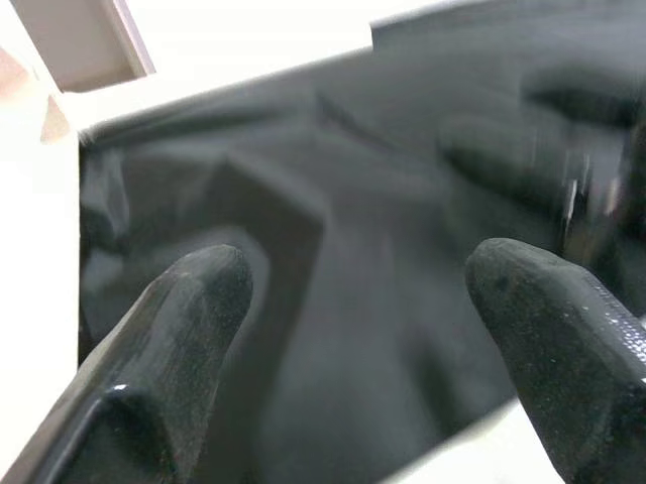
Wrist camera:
The distance between the lens and pixel (540, 402) is 73mm.
From the lens, pixel (504, 246) is about 90mm away.
Measured point to point, pixel (542, 268) and pixel (540, 402) are 24mm apart.
The distance from the camera to pixel (522, 392) is 79mm.
In the real scene, pixel (522, 392) and pixel (504, 246) are separated by 30mm, point to point.
